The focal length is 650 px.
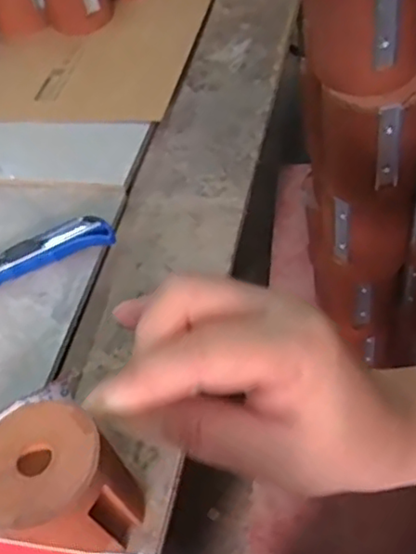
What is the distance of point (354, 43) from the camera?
429mm

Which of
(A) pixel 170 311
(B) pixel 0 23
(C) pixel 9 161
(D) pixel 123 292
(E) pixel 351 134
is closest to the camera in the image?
(A) pixel 170 311

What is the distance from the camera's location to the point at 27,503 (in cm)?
37.9

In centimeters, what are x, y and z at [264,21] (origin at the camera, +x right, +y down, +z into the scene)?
(7.3, -32.8, 83.1)

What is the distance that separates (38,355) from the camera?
0.533 m

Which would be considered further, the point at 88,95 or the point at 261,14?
the point at 261,14

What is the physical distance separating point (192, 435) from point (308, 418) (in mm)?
40

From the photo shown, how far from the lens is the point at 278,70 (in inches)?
29.68

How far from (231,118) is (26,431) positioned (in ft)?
1.393

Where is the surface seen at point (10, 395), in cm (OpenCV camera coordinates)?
(-15.0, 9.1, 51.3)

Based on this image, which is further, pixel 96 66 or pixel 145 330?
pixel 96 66

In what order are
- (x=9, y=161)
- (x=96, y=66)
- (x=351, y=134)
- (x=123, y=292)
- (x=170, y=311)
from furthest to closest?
1. (x=96, y=66)
2. (x=9, y=161)
3. (x=123, y=292)
4. (x=351, y=134)
5. (x=170, y=311)

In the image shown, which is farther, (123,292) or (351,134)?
(123,292)

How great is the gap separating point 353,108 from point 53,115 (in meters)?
0.404

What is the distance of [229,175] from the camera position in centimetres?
65.0

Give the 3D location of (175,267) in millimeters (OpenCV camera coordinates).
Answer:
(-29, -9, 587)

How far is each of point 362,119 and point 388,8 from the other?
3.00 inches

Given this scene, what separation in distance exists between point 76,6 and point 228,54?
0.201 m

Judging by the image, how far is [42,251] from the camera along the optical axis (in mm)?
585

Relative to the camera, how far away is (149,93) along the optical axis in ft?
2.411

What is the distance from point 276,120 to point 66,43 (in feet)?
1.088

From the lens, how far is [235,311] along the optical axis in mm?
217

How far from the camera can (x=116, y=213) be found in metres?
0.627
